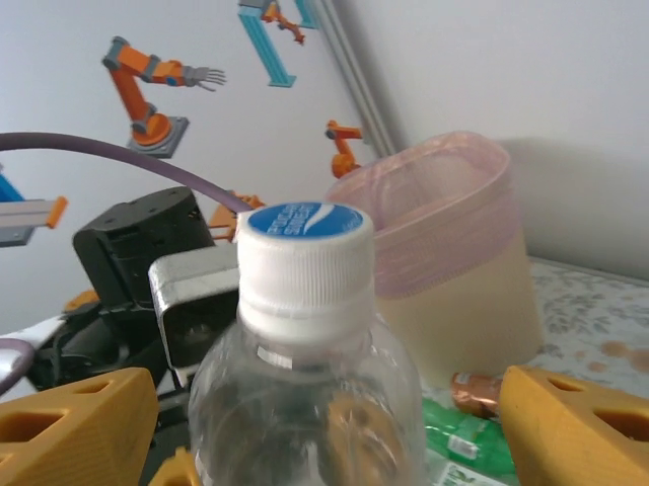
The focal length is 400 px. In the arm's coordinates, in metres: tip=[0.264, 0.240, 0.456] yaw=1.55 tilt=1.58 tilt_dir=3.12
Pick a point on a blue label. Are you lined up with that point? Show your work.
Blue label: pixel (300, 220)
Spot straight below the gripper: (328, 387)
Error right in the image ≈ 0.010 m, ignoring height (the point only appears left of the landing spot because of the viewpoint)
Error up in the image ≈ 0.012 m
Image right, in the arm's axes = (cos(yaw), sin(yaw)) = (cos(1.55), sin(1.55)) = (0.021, 1.000)
Image up, in the arm's axes = (-sin(yaw), cos(yaw)) = (-1.000, 0.021)
Move = error right · image right + error up · image up = 0.010 · (0.021, 1.000) + 0.012 · (-1.000, 0.021) = (-0.012, 0.010) m
Goal = tip + move = (0.264, 0.240) + (-0.012, 0.010) = (0.252, 0.250) m
Length of the move = √((-0.012)² + 0.010²) = 0.016 m
Lined up (within 0.02 m)? 0.016 < 0.02, so yes
